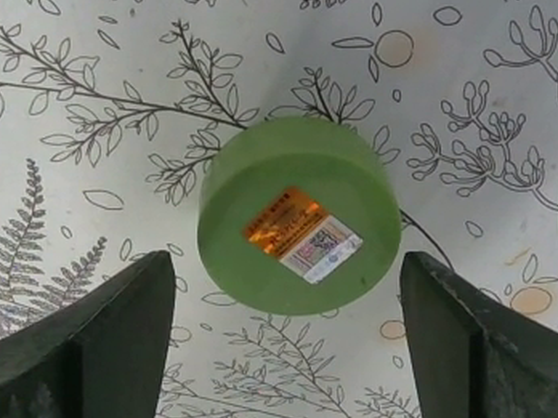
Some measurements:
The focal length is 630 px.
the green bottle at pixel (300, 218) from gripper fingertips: 1.3 cm
